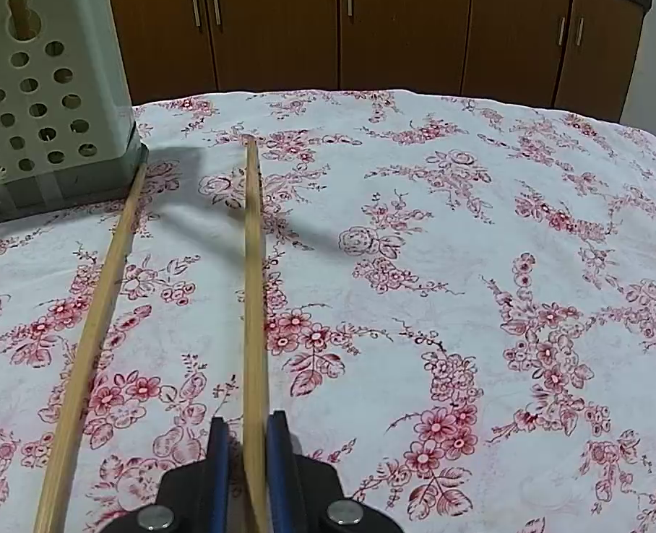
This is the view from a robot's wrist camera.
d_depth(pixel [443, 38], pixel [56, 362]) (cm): 112.0
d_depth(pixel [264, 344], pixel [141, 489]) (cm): 4.2
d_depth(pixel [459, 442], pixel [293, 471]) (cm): 3.7
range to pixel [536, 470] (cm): 12.0
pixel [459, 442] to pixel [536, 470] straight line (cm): 2.9
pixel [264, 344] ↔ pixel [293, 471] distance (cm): 6.5
